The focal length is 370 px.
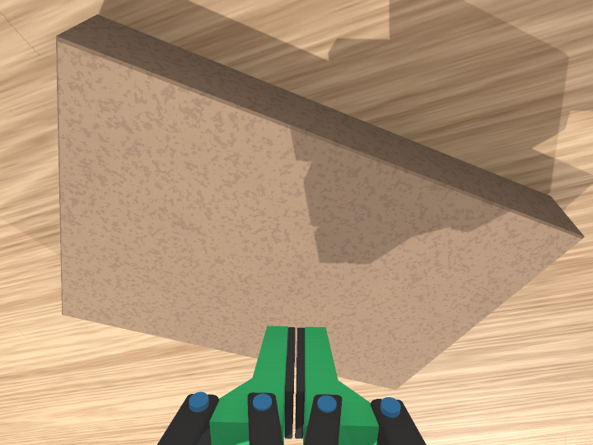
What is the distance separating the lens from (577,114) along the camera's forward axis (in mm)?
133

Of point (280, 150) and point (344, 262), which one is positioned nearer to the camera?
point (280, 150)

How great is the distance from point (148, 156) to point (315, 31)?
0.216ft

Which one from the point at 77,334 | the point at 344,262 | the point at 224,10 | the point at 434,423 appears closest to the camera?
the point at 224,10

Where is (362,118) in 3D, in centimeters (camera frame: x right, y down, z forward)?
(2.4, -3.8, 13.6)

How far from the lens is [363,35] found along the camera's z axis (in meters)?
0.12

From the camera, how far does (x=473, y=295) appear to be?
15.8 cm

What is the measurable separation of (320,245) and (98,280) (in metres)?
0.10

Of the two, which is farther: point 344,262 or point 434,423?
point 434,423

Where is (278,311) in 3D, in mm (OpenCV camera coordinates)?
(-8, 40, 168)

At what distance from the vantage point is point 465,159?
14.6 centimetres

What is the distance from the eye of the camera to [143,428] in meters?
0.33

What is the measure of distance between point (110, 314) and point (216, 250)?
0.227 ft

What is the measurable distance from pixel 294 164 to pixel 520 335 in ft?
0.62

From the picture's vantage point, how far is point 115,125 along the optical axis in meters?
0.11

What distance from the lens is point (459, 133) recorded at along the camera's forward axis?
0.455ft

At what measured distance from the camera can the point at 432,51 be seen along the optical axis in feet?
0.40
